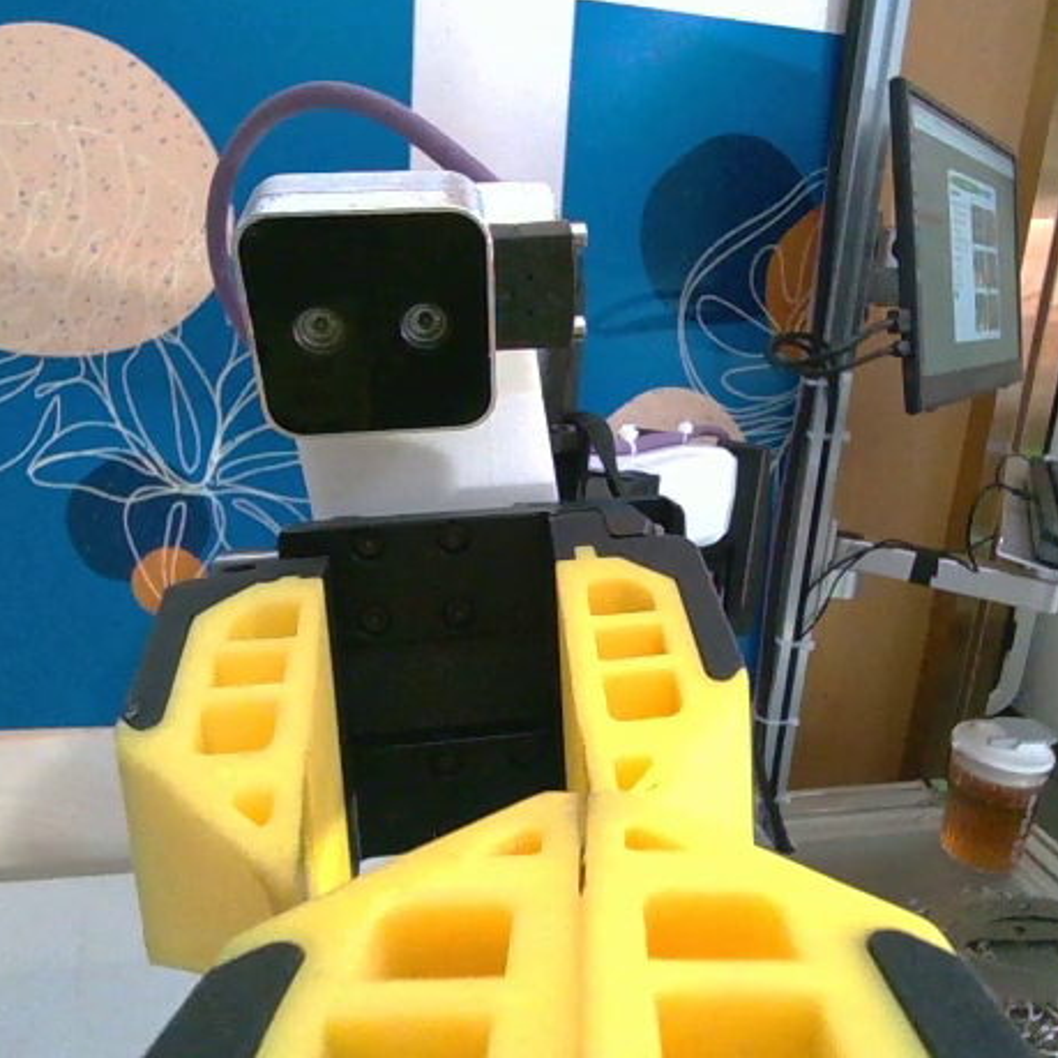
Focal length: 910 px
Suppose the cup gets flicked horizontally so it crosses the whole picture before leaving. Does it go left or right? Answer: left
Which side of the frame, left or right, holds the monitor? Answer: right
With sorted(objs, key=lambda o: -o.x), would the monitor appear after or before a detection at the image's centre column? Answer: before
If I poke the cup on its left side, will it slide toward the centre of the photo? Answer: no
